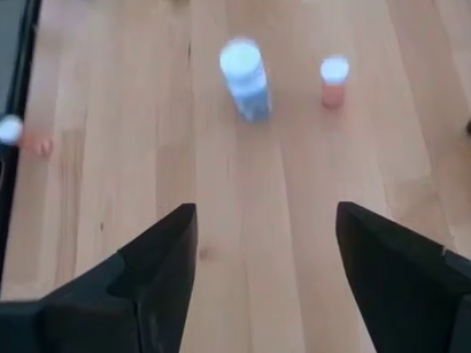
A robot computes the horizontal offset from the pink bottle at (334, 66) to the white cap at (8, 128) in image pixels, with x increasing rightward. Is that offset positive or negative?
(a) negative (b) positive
(a)

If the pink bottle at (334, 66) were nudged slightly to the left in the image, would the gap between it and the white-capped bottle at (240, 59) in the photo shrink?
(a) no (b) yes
(b)

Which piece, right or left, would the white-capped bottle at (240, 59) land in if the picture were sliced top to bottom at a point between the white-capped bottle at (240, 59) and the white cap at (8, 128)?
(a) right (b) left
(a)

